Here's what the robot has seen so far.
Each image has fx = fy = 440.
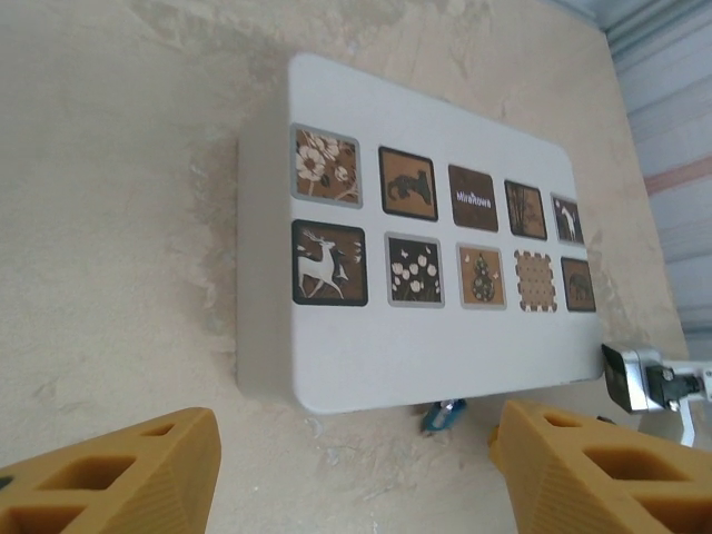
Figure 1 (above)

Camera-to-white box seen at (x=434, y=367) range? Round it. About 9 inches
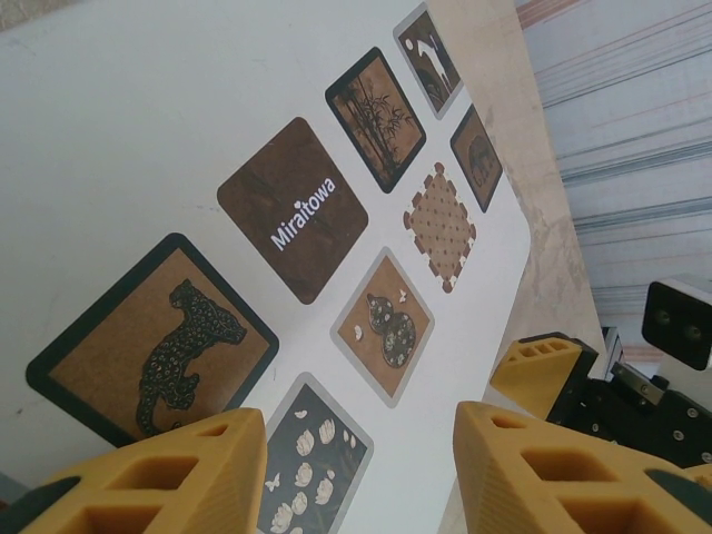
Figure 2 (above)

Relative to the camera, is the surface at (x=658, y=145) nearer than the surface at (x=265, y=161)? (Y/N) N
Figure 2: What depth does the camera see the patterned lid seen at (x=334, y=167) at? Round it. About 5 inches
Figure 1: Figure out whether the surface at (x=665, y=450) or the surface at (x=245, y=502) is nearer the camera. The surface at (x=665, y=450)
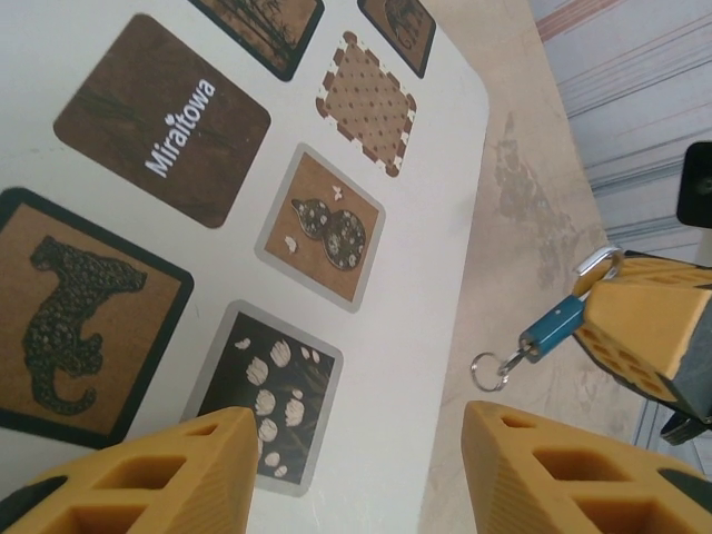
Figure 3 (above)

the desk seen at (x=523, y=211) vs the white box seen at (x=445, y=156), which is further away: The desk
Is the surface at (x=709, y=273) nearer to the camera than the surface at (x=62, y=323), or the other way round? The surface at (x=62, y=323)
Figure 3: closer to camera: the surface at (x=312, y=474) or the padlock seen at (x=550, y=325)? The surface at (x=312, y=474)
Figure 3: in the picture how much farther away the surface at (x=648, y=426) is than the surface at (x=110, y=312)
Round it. About 18 inches
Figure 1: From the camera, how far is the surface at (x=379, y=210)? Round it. About 9 inches
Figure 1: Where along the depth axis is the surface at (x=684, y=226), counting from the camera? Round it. About 25 inches
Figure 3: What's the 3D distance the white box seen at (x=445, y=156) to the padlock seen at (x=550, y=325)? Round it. About 3 inches
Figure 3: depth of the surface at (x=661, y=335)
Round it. About 6 inches
